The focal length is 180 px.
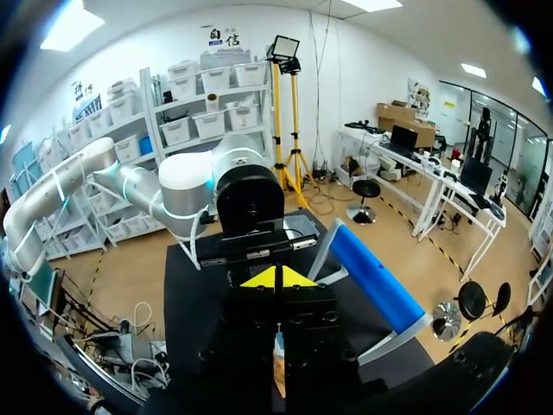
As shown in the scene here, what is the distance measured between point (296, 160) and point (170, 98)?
5.188ft

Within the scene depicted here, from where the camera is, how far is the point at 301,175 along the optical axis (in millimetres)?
2659

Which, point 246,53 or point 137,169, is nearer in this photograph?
point 137,169

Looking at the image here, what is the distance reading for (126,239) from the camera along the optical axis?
5.815ft

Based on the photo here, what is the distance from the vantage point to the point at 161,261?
4.982ft

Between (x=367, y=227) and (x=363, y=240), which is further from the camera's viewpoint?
(x=367, y=227)

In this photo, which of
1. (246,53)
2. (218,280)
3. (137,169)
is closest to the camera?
(137,169)

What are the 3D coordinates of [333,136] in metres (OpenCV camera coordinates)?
(0.836, -1.035, 2.638)

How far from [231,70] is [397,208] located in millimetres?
2466

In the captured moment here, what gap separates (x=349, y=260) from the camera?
34.8cm

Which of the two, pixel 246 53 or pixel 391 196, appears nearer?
pixel 246 53

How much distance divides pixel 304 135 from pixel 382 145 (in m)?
1.11

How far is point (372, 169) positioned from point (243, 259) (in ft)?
9.45

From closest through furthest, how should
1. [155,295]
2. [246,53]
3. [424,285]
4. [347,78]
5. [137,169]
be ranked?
1. [137,169]
2. [424,285]
3. [155,295]
4. [246,53]
5. [347,78]

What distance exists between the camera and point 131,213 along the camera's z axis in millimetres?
1644

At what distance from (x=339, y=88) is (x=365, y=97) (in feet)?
1.91

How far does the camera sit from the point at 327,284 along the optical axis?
52.9cm

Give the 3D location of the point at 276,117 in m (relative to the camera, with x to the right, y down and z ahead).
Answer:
(-0.032, -0.795, 1.576)

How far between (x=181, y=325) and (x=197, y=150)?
2.08m

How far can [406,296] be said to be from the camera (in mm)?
219

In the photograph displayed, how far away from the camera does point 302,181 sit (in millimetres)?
2625

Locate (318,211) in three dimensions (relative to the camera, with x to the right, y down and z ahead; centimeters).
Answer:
(44.9, 10.5, 212.6)

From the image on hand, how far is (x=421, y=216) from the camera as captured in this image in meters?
1.45
